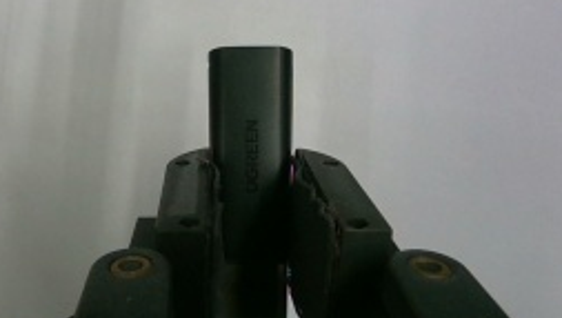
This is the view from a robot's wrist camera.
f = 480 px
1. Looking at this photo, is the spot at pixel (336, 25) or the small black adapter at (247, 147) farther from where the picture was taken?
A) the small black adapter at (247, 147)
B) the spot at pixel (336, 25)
B)
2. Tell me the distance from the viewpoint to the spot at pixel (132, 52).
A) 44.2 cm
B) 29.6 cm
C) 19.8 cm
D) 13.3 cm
C)
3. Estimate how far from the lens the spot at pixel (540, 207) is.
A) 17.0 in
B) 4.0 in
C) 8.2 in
C)
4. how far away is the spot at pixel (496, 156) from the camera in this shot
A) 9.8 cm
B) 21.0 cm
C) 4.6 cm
B)
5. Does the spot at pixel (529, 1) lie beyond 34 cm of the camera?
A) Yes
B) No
B)
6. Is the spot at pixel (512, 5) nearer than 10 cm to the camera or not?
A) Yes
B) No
B)
